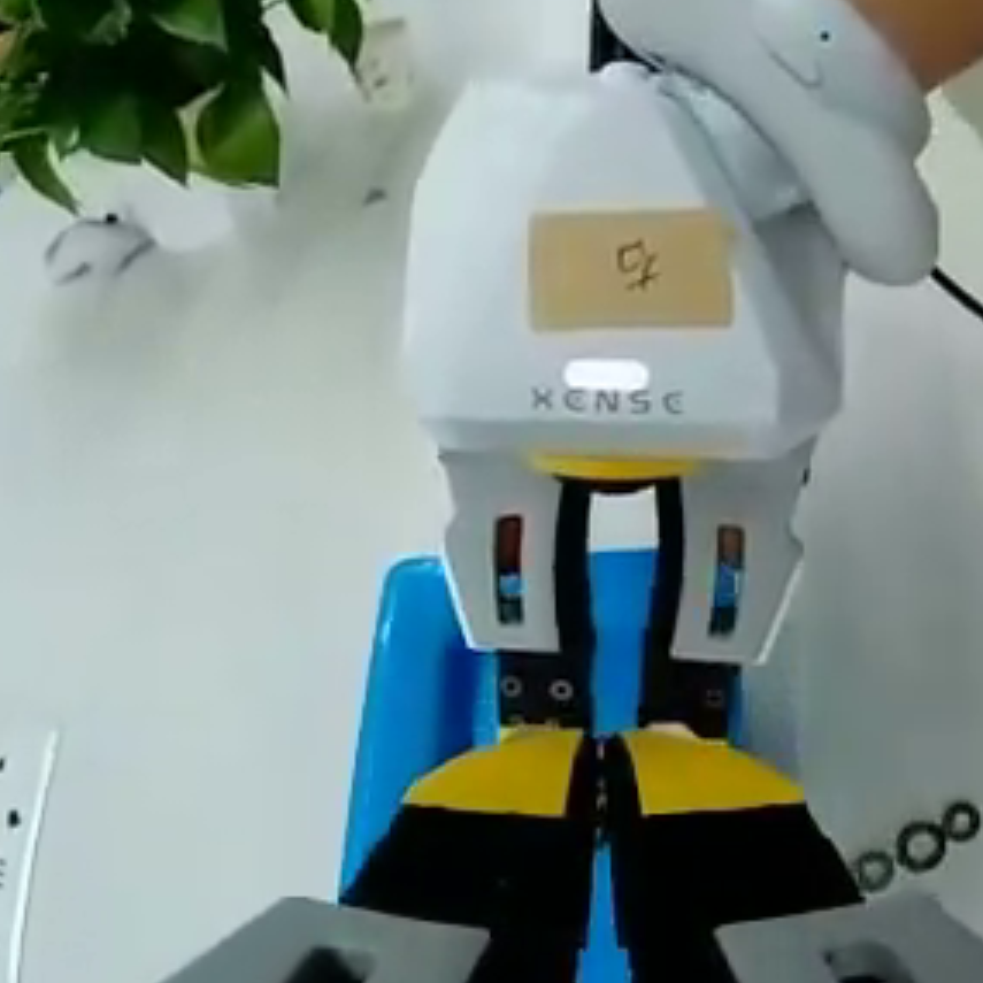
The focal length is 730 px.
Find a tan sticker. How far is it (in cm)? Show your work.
Position in the image: (608, 270)
Edges: (532, 270), (729, 270)
Span in the image = 729 - 532 = 197 px
Physical span ≈ 2.5 cm
Depth = focal length × physical span / span in the image = 730 × 2.5 / 197 = 9.3 cm
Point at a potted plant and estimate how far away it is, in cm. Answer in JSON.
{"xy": [143, 56], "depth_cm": 34.5}
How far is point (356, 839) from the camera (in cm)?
18.4
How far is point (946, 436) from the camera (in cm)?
31.9
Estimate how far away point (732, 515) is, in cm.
15.6
